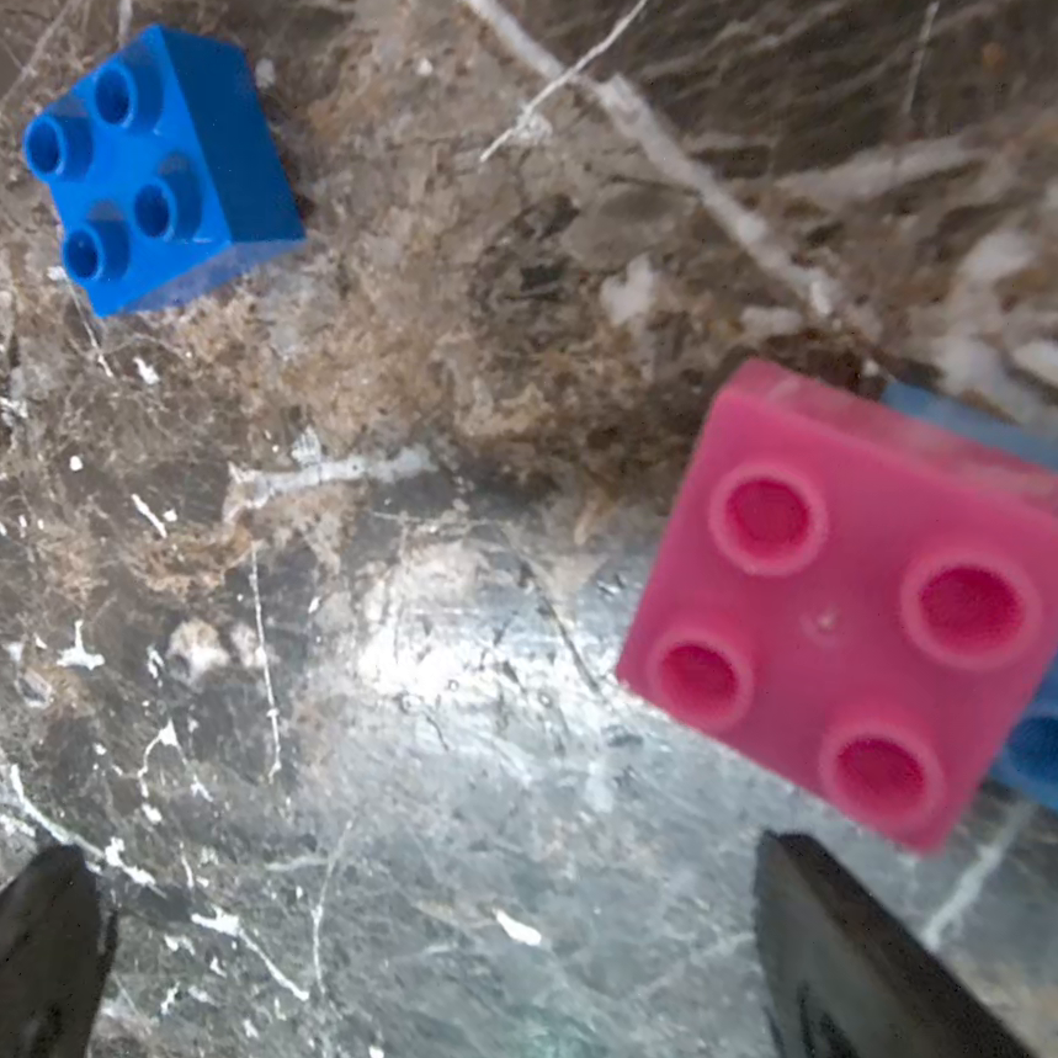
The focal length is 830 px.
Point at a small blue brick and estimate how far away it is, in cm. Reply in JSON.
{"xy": [148, 153], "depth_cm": 12.3}
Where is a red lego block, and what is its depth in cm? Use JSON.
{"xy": [878, 568], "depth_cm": 7.1}
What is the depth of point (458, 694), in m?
0.141
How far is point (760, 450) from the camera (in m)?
0.074
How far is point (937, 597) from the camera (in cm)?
6.9
